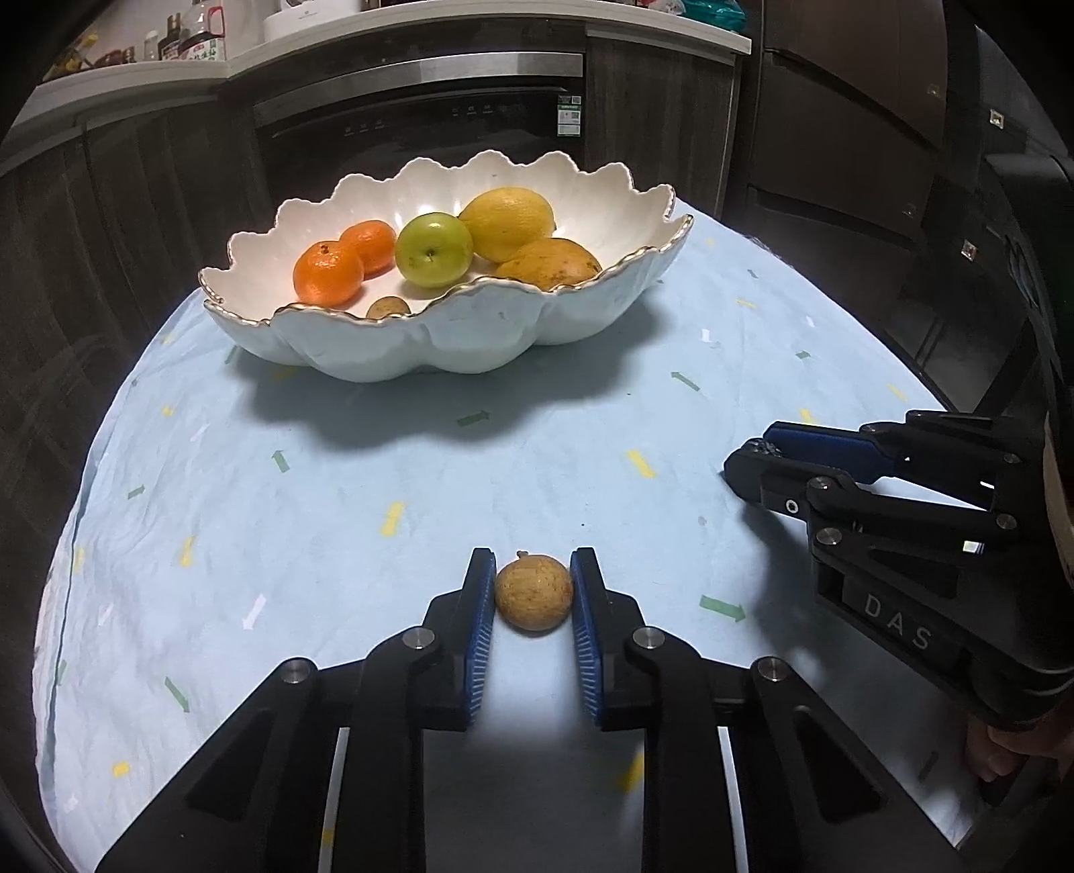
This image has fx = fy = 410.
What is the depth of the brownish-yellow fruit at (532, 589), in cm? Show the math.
Physical size: about 2.1 cm
Opposite edges: (527, 630), (538, 554)
Apparent size = sqrt((538 - 527)^2 + (630 - 554)^2) = 77 px
Depth = focal length * physical size / apparent size = 410 * 2.1 / 77 = 11.2 cm
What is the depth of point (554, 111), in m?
0.542
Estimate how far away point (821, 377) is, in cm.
19.1
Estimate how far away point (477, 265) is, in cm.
25.5
